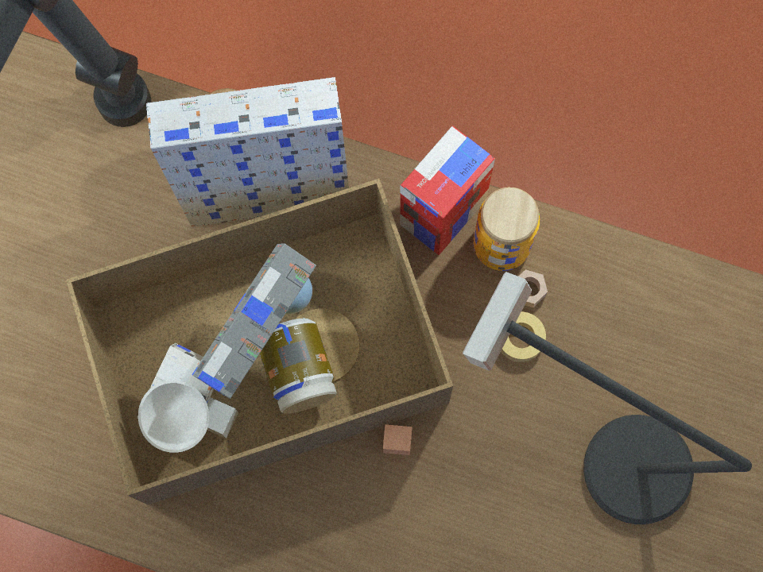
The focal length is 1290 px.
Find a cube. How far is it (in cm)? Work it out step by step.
Pixel: (220, 417)
Edge pixels: (212, 432), (224, 403)
Span in pixels = √((224 − 212)² + (432 − 403)²) = 31 px
Physical span ≈ 3.6 cm
Distance = focal length × physical span / span in pixels = 1290 × 3.6 / 31 = 149.8 cm
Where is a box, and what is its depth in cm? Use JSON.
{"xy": [445, 190], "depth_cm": 146.8}
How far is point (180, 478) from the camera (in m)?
1.43
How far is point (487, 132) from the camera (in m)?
2.41
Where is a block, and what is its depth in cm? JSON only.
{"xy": [397, 439], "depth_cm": 151.2}
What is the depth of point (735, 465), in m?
1.25
